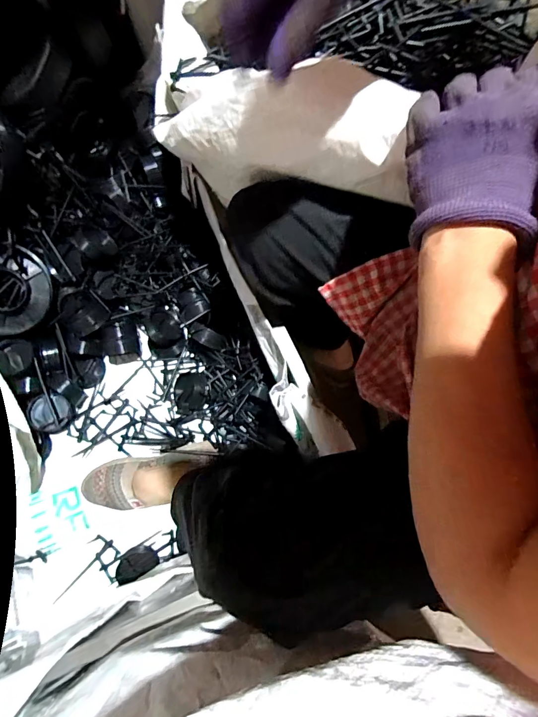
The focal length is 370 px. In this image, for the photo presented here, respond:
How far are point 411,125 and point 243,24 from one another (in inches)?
5.04

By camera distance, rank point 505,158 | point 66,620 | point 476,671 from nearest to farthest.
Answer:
point 505,158
point 476,671
point 66,620

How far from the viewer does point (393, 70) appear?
1.342ft

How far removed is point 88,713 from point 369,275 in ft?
1.724

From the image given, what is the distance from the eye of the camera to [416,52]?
0.398 meters

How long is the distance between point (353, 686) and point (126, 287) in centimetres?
65.1

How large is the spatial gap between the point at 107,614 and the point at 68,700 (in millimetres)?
113

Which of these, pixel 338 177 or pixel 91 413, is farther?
pixel 91 413

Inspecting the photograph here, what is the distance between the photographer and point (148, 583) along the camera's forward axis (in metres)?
0.562

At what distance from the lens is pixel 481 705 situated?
22.6 centimetres

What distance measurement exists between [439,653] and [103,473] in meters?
0.524

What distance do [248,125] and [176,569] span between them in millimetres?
581

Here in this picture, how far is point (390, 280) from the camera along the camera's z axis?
1.290ft

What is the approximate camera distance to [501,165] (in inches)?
8.64

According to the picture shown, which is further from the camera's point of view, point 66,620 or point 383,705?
point 66,620

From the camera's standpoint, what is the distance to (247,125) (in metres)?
0.375

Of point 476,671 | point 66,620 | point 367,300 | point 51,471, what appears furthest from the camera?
point 51,471

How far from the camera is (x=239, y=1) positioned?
0.225 meters

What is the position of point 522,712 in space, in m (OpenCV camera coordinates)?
(0.152, 0.213, 0.222)

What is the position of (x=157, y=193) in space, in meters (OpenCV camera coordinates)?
(-0.210, -0.310, 0.694)

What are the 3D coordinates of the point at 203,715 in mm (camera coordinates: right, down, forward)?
(-42, 231, 240)

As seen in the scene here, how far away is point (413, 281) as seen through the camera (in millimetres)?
382

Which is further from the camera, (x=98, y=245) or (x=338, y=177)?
(x=98, y=245)
